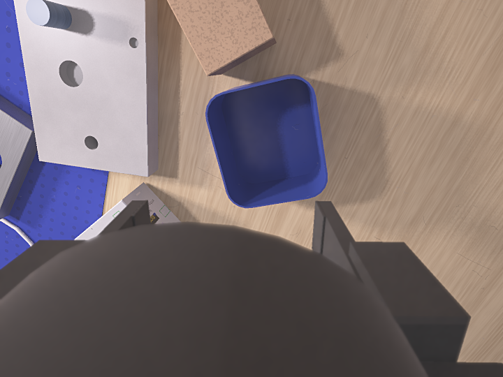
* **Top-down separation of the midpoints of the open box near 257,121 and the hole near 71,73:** 18.8 centimeters
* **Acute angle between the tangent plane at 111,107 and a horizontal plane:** 0 degrees
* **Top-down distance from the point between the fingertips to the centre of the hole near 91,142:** 16.6 centimeters
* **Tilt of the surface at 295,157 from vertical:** 90 degrees
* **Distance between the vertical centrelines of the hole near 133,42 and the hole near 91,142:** 10.4 centimeters
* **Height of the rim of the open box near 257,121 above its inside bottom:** 5.8 centimeters
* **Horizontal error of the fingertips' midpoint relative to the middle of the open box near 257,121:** 0.8 centimeters
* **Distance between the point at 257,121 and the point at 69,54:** 17.6 centimeters
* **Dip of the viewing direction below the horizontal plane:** 67 degrees
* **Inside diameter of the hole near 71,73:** 2.3 centimeters
